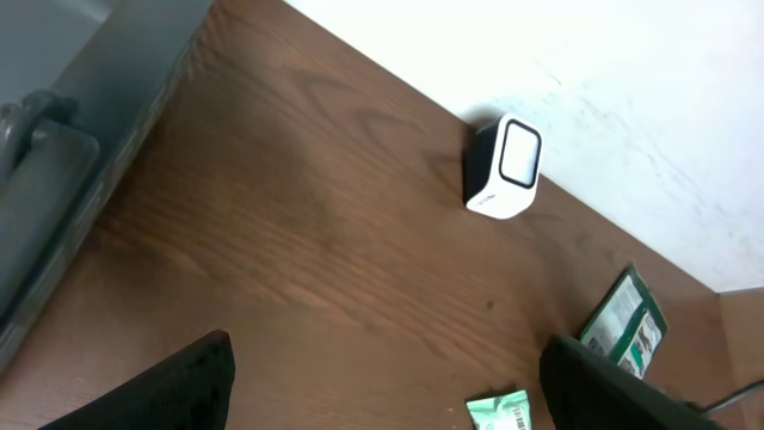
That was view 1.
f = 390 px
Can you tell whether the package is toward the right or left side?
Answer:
right
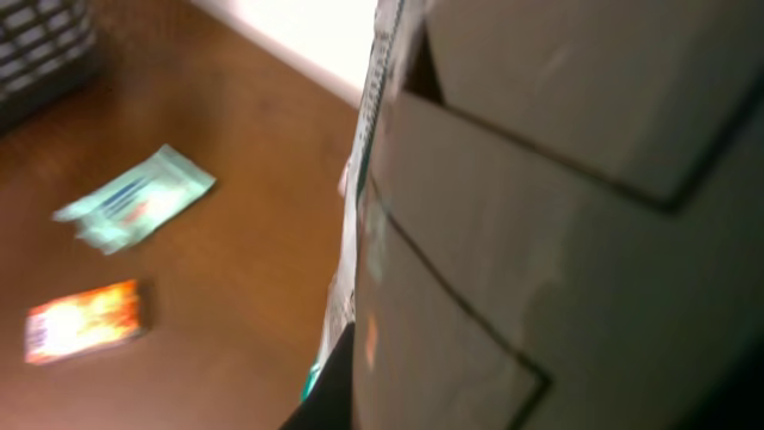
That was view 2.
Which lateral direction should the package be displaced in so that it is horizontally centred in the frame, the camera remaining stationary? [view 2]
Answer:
right
